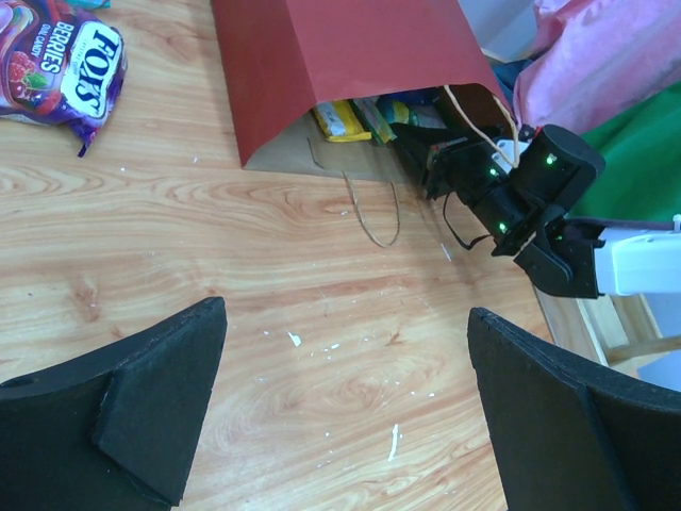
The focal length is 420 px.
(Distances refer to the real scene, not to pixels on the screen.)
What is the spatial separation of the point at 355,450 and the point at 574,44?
56.4 centimetres

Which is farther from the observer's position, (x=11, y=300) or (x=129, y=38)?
(x=129, y=38)

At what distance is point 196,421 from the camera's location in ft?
0.40

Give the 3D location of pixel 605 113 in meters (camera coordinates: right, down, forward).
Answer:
(0.387, -0.218, 0.614)

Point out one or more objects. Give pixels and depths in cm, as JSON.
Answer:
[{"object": "handle", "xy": [378, 218], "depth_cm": 49.4}]

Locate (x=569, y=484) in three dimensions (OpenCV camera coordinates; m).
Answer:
(0.044, 0.044, 0.080)

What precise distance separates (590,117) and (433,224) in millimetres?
317

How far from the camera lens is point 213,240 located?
369 millimetres

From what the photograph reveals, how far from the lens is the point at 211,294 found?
1.149ft

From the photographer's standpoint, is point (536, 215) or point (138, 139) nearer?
point (138, 139)

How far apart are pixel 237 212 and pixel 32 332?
18.5cm

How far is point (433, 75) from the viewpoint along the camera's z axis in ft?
1.30

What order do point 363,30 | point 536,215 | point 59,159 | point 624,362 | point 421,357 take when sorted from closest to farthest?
1. point 59,159
2. point 363,30
3. point 536,215
4. point 421,357
5. point 624,362

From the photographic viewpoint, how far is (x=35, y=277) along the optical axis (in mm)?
285

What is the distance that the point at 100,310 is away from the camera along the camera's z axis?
300mm

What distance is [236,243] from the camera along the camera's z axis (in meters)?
0.38

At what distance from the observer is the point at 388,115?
526 mm

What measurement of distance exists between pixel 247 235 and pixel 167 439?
0.30 m
